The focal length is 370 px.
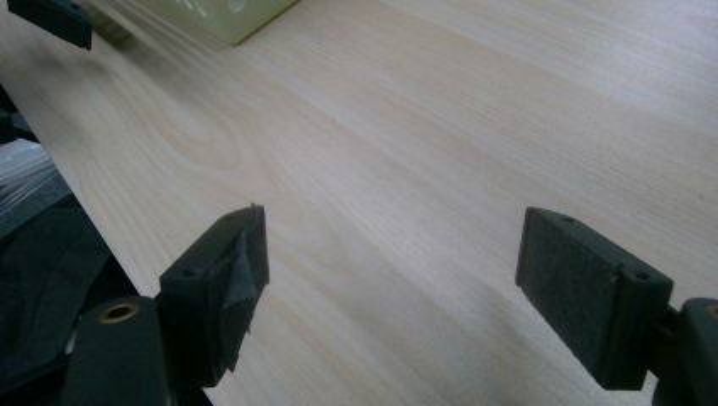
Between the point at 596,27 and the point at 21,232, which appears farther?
the point at 21,232

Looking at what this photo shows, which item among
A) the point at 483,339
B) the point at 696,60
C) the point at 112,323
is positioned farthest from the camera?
the point at 696,60

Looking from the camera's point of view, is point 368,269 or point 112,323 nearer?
point 112,323

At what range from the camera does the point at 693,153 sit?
13.7 cm

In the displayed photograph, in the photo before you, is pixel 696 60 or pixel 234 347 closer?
pixel 234 347

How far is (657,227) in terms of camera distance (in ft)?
0.413

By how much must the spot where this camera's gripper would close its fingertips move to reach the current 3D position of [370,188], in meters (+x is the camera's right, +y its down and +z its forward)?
(-0.004, -0.012, 0.040)

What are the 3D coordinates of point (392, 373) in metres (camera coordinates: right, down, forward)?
(0.011, 0.054, 0.117)

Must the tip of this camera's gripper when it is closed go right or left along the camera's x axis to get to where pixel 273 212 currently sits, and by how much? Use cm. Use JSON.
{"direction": "left", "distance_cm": 4.4}

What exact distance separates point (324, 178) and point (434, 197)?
4.7cm

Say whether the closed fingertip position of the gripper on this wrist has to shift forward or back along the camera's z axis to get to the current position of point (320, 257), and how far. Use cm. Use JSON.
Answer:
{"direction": "forward", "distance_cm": 2.8}

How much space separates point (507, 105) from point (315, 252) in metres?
0.105

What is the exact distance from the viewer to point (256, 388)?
121 mm

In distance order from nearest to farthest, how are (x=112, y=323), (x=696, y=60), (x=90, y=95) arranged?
(x=112, y=323)
(x=696, y=60)
(x=90, y=95)

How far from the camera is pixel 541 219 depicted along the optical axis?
89 mm

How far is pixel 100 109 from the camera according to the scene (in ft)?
0.681

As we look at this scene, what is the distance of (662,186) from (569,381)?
0.080m

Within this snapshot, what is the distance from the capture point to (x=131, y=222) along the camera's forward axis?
0.537 feet

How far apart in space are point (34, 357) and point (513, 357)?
27.1 cm

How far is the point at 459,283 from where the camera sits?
0.127m

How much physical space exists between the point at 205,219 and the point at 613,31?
208 millimetres

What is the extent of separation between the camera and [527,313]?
0.119 meters

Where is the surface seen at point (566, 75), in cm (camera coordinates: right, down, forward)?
(9.4, -5.8, 16.5)

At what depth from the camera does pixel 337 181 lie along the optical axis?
15.7cm

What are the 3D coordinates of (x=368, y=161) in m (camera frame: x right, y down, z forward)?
(0.004, -0.018, 0.159)

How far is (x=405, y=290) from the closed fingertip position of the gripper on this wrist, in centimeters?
3.1
